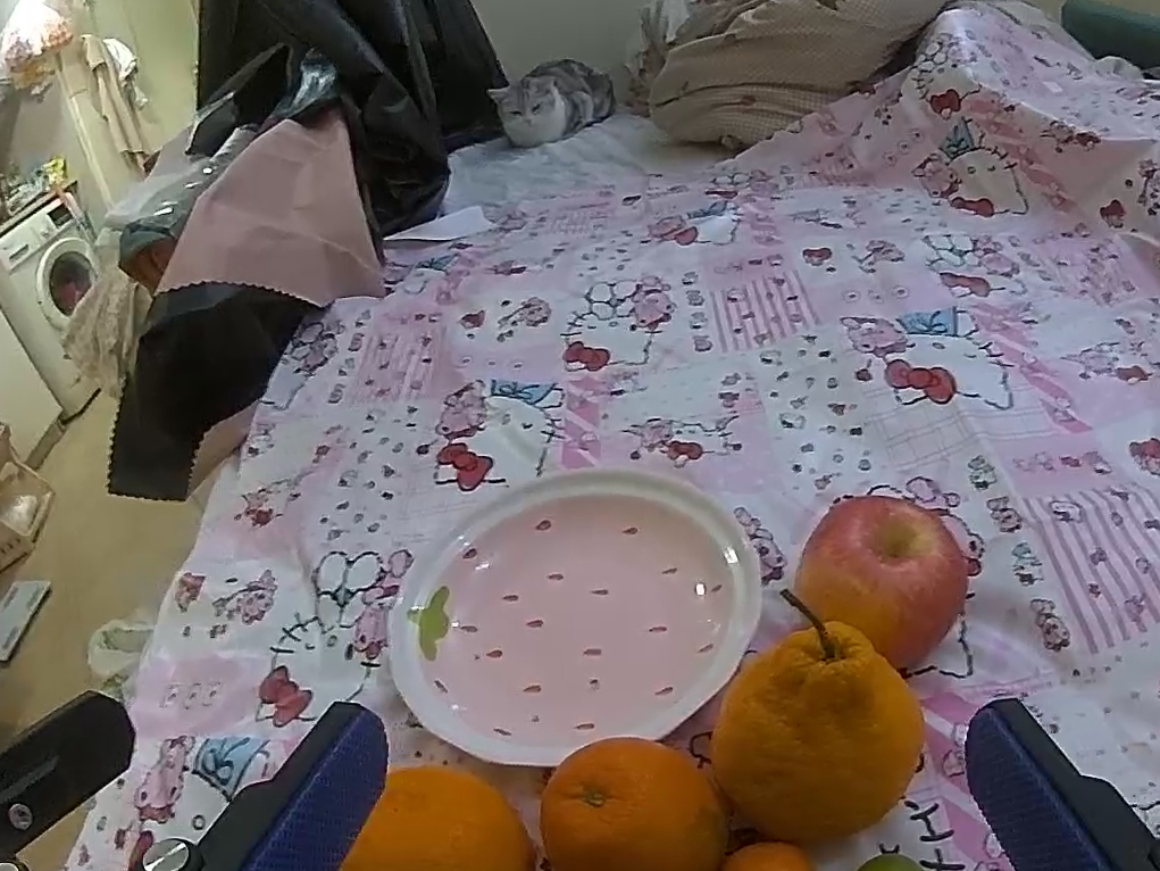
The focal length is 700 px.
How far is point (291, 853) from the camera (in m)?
0.076
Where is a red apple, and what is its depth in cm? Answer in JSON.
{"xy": [885, 569], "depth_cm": 29.7}
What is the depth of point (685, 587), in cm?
38.5
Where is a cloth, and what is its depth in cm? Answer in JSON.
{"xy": [740, 51], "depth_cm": 82.0}
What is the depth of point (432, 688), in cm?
33.2
